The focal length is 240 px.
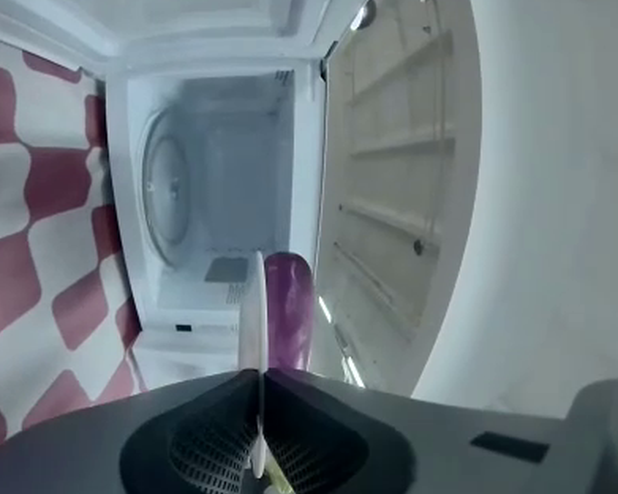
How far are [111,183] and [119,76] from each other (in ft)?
0.431

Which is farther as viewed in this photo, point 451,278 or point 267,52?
point 451,278

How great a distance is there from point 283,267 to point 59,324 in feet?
0.725

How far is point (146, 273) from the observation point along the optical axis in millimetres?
263

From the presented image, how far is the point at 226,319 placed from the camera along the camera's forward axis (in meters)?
0.298

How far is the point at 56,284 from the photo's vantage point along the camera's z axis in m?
0.143

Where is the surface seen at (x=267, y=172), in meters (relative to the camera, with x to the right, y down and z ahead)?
(-0.085, -0.161, 0.497)

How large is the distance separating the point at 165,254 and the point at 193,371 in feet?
0.595

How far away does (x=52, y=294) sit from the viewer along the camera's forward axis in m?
0.137

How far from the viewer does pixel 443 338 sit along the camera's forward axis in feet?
5.344

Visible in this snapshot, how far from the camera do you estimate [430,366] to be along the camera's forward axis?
1709mm

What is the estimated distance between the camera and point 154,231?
0.924ft

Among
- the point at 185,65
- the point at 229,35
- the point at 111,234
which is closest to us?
the point at 229,35

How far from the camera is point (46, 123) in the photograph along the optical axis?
119mm

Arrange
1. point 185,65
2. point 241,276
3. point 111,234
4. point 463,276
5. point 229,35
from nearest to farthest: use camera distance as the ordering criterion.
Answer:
1. point 229,35
2. point 185,65
3. point 111,234
4. point 241,276
5. point 463,276

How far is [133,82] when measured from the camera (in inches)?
7.27

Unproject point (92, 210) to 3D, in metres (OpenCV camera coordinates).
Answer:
(-0.241, -0.044, 0.199)

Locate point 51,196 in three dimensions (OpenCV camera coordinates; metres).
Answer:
(-0.228, -0.049, 0.137)

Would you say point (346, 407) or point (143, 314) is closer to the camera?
point (346, 407)

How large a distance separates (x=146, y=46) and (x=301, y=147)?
180 millimetres

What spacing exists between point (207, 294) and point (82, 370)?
0.623 ft
